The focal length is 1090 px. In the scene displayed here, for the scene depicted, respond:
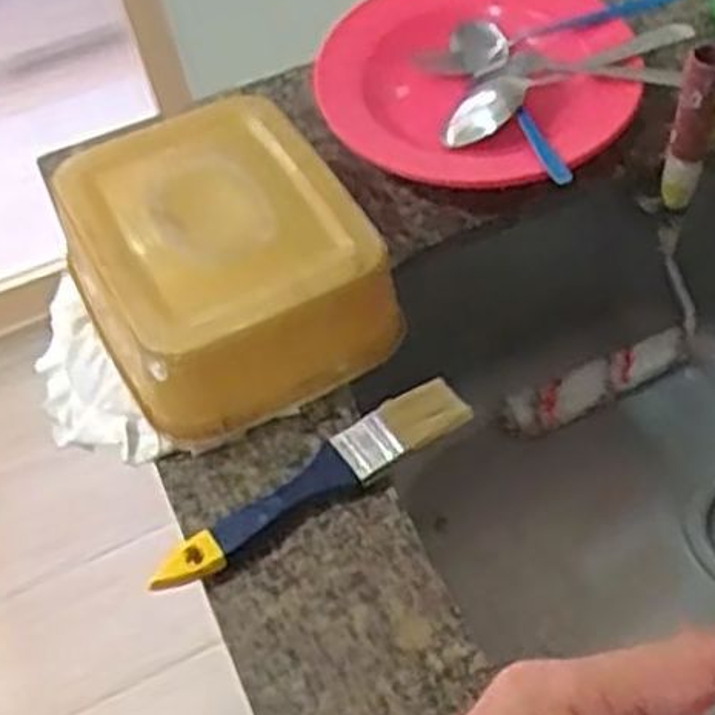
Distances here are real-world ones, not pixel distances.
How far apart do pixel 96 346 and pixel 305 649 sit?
230 mm

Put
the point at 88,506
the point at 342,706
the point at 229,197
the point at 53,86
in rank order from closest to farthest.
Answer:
1. the point at 342,706
2. the point at 229,197
3. the point at 88,506
4. the point at 53,86

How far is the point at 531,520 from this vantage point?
818mm

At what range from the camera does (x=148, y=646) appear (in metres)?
1.600

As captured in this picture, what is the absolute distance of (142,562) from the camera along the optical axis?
5.375 ft

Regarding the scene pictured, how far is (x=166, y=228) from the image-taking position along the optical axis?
62.1 cm

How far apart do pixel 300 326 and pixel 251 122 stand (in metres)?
0.140

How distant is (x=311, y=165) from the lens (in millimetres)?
629

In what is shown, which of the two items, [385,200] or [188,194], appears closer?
[188,194]

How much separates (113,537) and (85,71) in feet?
4.101

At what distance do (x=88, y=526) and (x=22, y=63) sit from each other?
1200 millimetres

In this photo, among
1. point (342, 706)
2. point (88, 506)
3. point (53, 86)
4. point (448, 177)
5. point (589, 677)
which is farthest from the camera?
point (53, 86)

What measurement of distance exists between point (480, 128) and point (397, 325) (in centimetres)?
18.1

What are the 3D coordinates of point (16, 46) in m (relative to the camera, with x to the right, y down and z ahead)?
(-0.730, -0.670, 2.391)

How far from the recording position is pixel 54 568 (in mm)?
1663

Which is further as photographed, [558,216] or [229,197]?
[558,216]

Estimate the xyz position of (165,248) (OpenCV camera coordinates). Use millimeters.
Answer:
(-107, -62, 619)

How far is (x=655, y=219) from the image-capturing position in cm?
74.6

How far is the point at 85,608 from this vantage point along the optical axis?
164.7 centimetres

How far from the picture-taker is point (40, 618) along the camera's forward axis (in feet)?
5.420

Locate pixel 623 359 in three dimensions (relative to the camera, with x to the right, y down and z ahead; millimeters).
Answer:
(213, 1, 857)

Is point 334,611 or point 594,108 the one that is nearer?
point 334,611

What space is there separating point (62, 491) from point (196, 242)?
1162 mm
